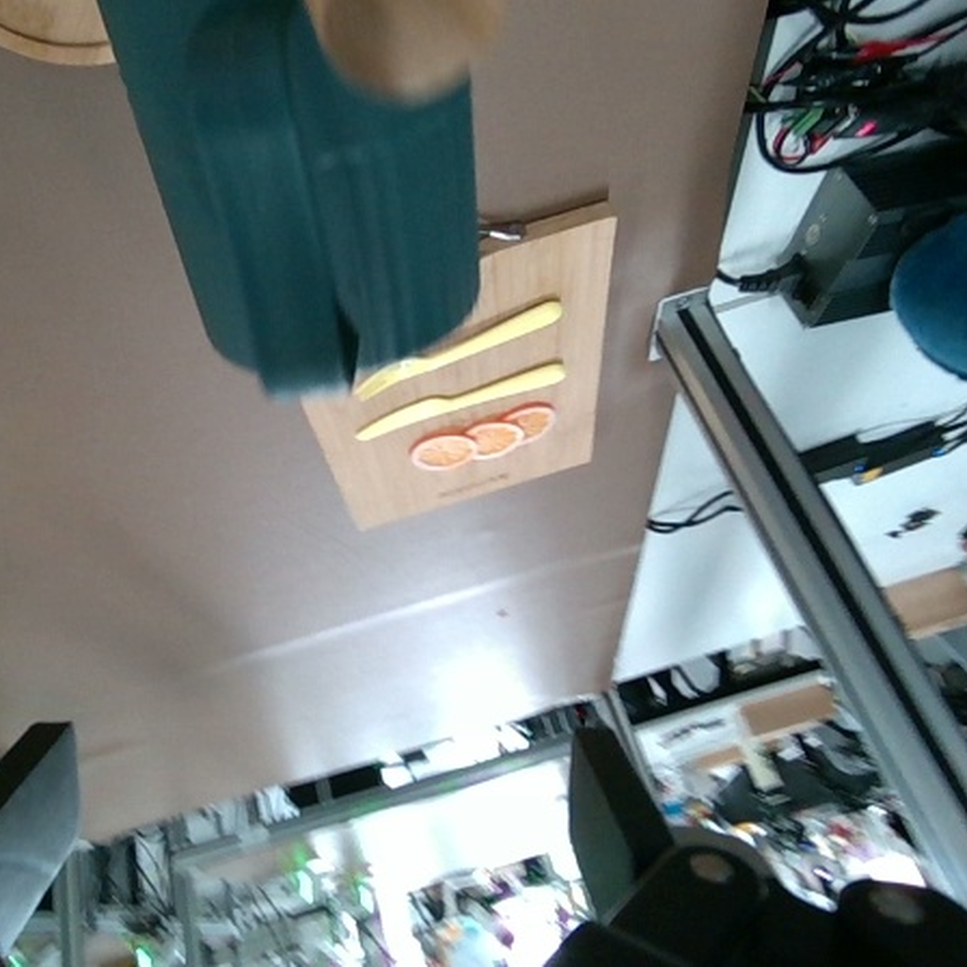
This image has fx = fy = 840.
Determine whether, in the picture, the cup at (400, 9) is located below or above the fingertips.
above
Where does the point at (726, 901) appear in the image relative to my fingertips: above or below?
below
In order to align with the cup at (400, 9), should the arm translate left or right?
right
